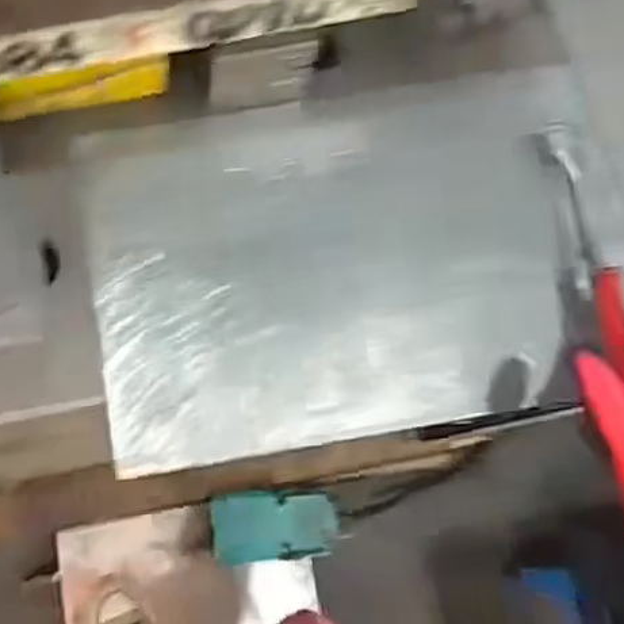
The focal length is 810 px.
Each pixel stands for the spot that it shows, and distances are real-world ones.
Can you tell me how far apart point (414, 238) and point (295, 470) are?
2.479 feet

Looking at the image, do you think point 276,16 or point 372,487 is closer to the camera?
point 276,16

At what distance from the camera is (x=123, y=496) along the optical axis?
1290mm

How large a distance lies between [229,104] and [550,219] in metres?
0.253

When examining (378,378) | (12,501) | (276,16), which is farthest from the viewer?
(12,501)

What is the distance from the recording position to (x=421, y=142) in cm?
65.6

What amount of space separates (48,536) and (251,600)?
34.1 cm

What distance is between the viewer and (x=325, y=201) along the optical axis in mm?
637

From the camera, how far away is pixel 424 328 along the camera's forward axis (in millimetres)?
623

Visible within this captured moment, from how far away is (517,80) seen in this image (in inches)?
26.12

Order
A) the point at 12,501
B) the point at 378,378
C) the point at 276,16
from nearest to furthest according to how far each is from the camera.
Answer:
the point at 276,16 → the point at 378,378 → the point at 12,501

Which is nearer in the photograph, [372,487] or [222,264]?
[222,264]

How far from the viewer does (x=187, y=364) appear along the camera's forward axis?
0.578 m

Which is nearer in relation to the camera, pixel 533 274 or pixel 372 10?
pixel 372 10

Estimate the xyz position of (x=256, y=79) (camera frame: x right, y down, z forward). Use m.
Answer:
(-0.043, -0.177, 0.601)

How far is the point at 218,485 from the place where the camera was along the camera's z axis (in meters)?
1.304

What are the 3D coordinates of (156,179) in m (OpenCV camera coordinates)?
(-0.120, -0.102, 0.605)

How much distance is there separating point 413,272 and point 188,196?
0.590 feet

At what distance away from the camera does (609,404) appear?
1.614ft

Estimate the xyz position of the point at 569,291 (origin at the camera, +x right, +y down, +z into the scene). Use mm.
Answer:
(179, -18, 628)

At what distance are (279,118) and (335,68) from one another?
0.065 metres

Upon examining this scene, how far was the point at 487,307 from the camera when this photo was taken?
0.628 meters

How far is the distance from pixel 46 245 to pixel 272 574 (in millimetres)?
897
